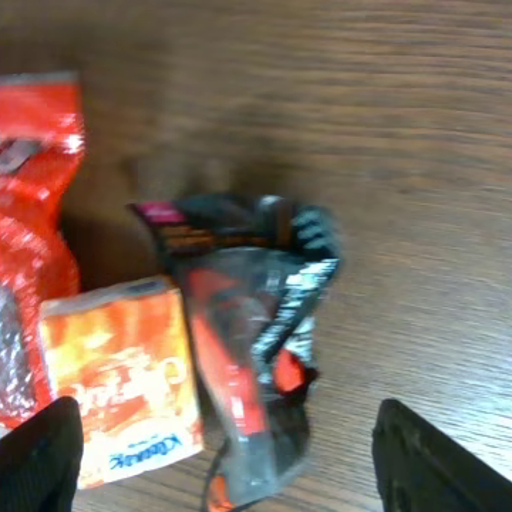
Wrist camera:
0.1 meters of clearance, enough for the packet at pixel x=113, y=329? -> yes
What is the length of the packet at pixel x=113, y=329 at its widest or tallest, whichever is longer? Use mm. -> I'd say 75 millimeters.
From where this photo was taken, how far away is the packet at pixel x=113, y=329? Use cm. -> Roughly 16.9 centimeters from the viewpoint.
